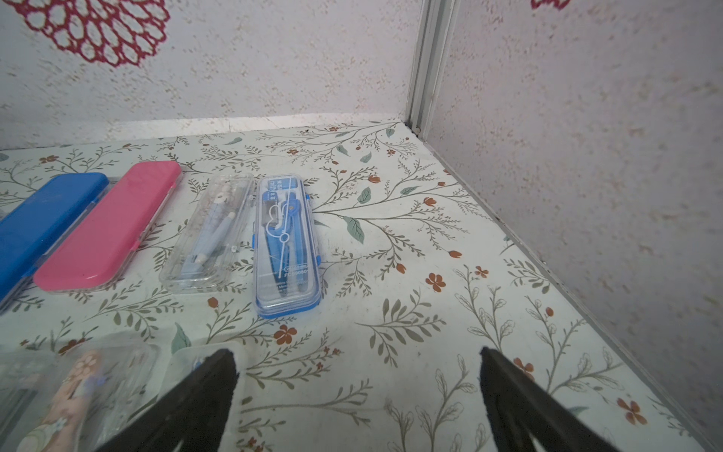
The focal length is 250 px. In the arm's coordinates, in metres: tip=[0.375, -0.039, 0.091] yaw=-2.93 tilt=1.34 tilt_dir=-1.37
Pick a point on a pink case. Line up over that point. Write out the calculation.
Pink case: at (110, 226)
Spot straight below the gripper: (355, 429)
Offset right in the picture: about -0.222 m
Offset up in the picture: about 0.129 m
Picture right, in the arm's axes = (cos(yaw), sin(yaw)) = (cos(-2.93), sin(-2.93)) = (-0.978, -0.210)
Picture up, in the arm's axes = (-sin(yaw), cos(yaw)) = (0.210, -0.978)
Move = offset right * picture right + offset up * picture up = -0.222 * (-0.978, -0.210) + 0.129 * (0.210, -0.978) = (0.244, -0.080) m
Target = tip + move = (0.375, -0.039) + (0.244, -0.080) = (0.619, -0.119) m
Distance to move = sqrt(0.244^2 + (-0.080)^2) = 0.257 m
Lined up before moving (within 0.02 m)? 0.257 >= 0.02, so no
